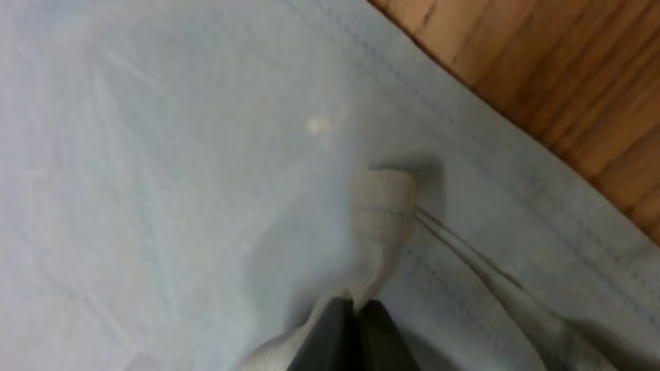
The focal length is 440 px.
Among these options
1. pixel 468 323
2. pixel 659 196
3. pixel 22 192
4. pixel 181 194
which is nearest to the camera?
pixel 659 196

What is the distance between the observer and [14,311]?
21.1cm

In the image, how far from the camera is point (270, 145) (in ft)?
0.45

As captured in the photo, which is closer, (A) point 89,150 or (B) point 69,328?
(A) point 89,150

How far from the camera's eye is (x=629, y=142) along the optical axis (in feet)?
0.33

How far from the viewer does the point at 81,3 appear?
0.15 m

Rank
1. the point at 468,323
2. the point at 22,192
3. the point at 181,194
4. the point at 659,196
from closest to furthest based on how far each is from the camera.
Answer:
the point at 659,196 → the point at 468,323 → the point at 181,194 → the point at 22,192

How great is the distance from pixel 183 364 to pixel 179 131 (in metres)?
0.10

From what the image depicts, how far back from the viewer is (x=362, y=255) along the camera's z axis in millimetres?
133

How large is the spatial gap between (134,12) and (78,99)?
4.2 cm

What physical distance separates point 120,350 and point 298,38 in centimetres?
15.3

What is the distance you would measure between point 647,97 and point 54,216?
20.8 centimetres

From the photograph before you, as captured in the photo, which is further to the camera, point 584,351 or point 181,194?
point 181,194

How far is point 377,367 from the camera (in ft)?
0.21

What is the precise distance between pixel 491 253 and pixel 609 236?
0.097 feet

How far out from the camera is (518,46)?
103mm

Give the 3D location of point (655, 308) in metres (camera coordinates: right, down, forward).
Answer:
(0.082, 0.031, 0.106)

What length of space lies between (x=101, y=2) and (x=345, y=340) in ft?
0.45

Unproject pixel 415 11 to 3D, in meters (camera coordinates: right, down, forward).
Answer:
(0.022, -0.045, 0.110)

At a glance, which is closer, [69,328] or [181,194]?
[181,194]

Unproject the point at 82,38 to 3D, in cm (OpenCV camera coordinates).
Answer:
(-8.5, -5.1, 15.2)

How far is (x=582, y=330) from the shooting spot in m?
0.12

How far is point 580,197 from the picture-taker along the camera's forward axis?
106 millimetres
